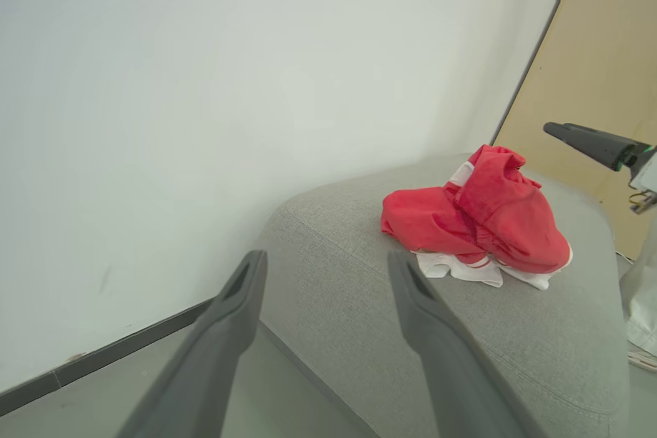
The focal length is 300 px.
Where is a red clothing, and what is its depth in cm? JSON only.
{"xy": [487, 216], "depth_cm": 33.3}
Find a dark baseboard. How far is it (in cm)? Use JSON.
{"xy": [49, 382], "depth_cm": 44.8}
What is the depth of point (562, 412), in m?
0.28
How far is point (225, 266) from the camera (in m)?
0.63
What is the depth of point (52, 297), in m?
0.40
